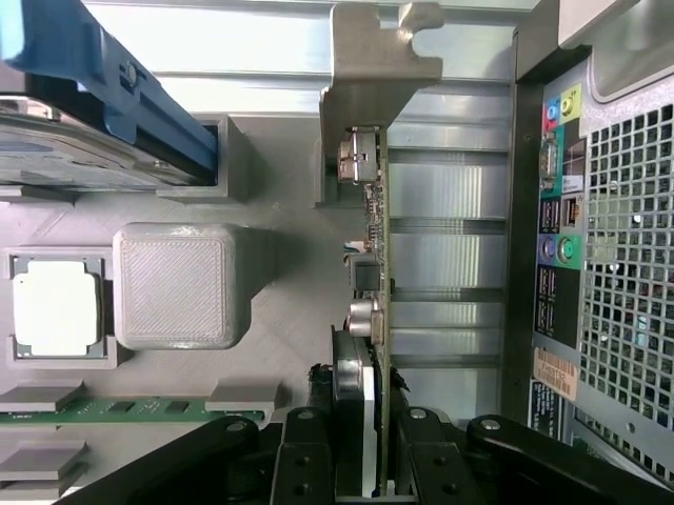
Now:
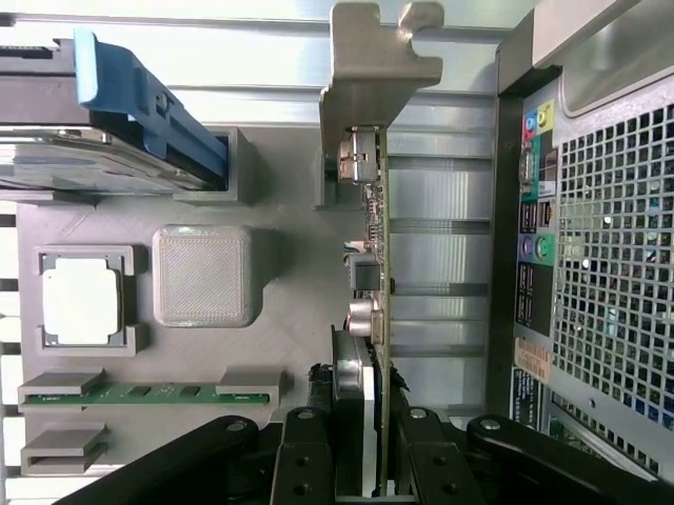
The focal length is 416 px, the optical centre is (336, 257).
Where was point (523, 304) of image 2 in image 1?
[544, 311]
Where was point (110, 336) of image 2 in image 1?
[88, 346]
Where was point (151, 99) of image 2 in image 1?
[108, 65]
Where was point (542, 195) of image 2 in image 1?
[567, 191]
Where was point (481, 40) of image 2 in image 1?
[496, 22]
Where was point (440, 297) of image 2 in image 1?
[450, 302]
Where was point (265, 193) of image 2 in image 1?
[260, 189]
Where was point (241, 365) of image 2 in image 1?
[234, 378]
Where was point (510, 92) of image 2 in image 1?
[529, 77]
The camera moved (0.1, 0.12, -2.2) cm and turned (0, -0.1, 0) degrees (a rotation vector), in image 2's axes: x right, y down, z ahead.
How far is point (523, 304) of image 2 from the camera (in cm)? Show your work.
Match in image 1: (544, 311)
Lens distortion: small
Corrected for the turn = (544, 311) rotated by (0, 0.1, 0) degrees = (545, 311)
Parallax in x = 545 - 523 = 22 px
Pixels from centre = 545 - 336 = 209 px
Depth = (focal length × move right - pixels from centre × move ahead) / parallax = (416 × 0.1 - 209 × (-2.2)) / 22 = (41.6 - (-459.8)) / 22 = 501.4 / 22 = 22.8 cm
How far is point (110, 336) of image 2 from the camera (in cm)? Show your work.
Match in image 1: (88, 346)
Lens distortion: small
Corrected for the turn = (88, 346) rotated by (0, 0.1, 0) degrees = (89, 346)
Parallax in x = 89 - 110 = -21 px
Pixels from centre = 89 - 336 = -247 px
Depth = (focal length × move right - pixels from centre × move ahead) / parallax = (416 × 0.1 - (-247) × (-2.2)) / (-21) = (41.6 - 543.4) / (-21) = -501.8 / (-21) = 23.9 cm
